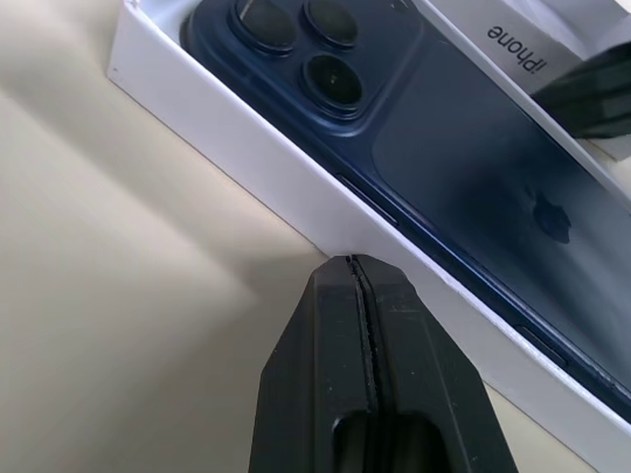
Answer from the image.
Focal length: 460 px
The distance between the lens and the word iPhone at [515, 50] is 7.8 in.
Of the spot at pixel [47, 98] and the spot at pixel [529, 423], the one farther from the camera is the spot at pixel [529, 423].
In camera coordinates, the spot at pixel [429, 329] has a depth of 2.7 in.
Measured from the camera, the white box at [241, 140] is 3.6 in away.
From where the picture was taken, the spot at pixel [388, 419] is about 2.2 in away.
Along the camera's viewing axis, the spot at pixel [313, 202] is 3.7 in out.
The white box at [241, 140] and the word iPhone at [515, 50] sit about 6.2 in from each other.
By my estimate, the spot at pixel [446, 265] is 3.9 in from the camera.
